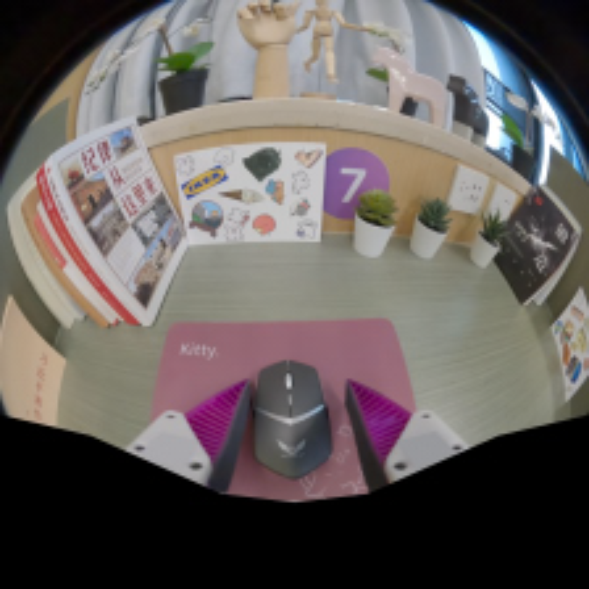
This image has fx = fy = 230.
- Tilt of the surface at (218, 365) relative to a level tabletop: 0°
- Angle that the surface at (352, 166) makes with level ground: 88°
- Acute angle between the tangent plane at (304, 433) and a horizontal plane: 13°
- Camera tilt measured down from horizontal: 49°
